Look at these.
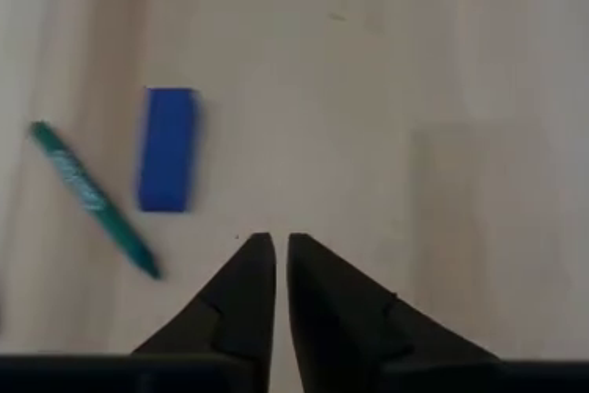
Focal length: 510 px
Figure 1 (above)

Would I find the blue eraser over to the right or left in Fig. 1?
left
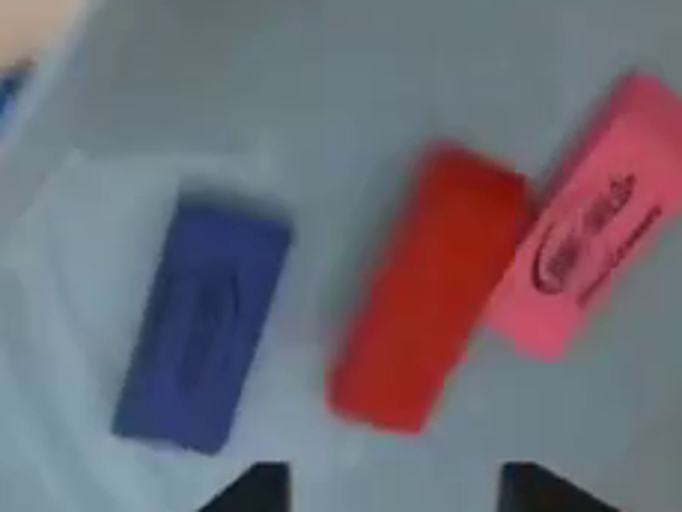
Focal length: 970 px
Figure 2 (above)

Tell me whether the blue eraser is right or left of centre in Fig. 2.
left
